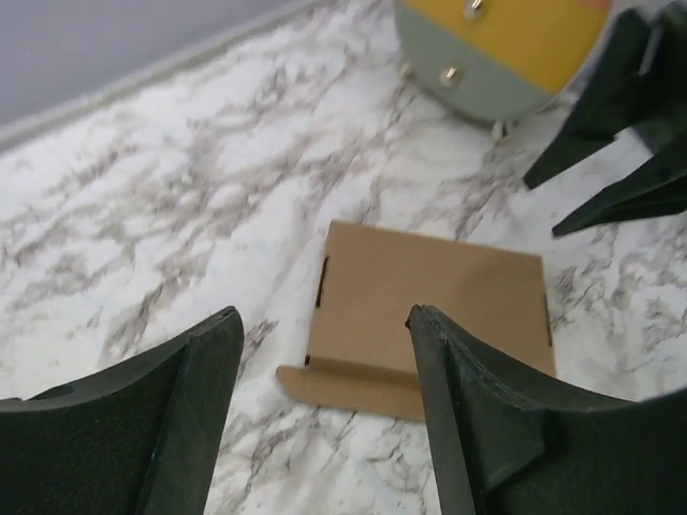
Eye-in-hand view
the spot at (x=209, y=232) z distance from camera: 403 millimetres
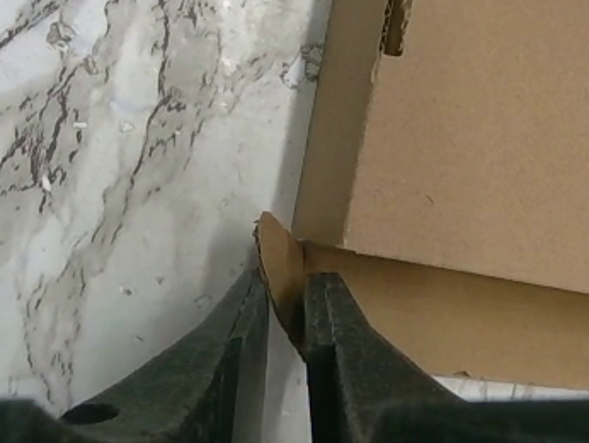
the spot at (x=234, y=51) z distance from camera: 155 millimetres
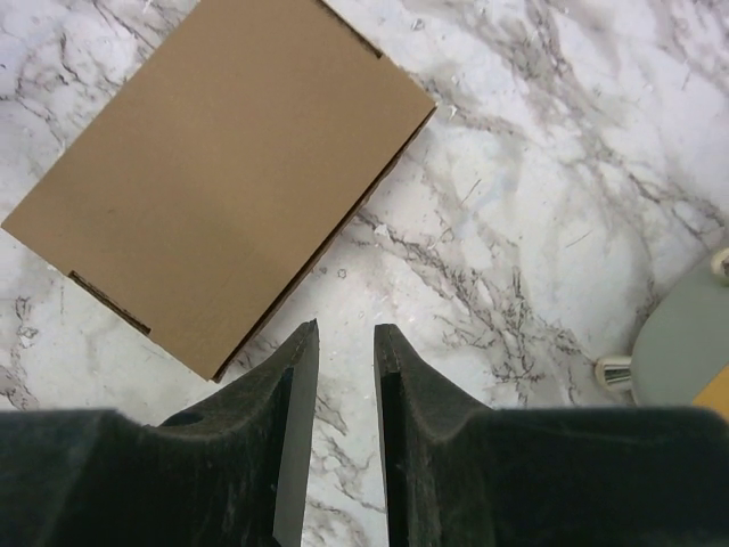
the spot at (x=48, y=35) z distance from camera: 252 millimetres
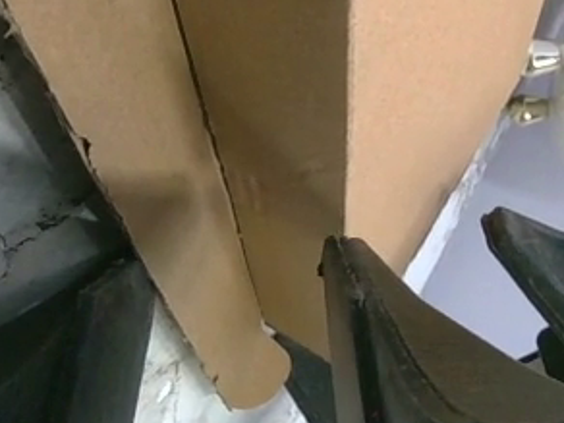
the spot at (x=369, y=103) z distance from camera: 122 millimetres
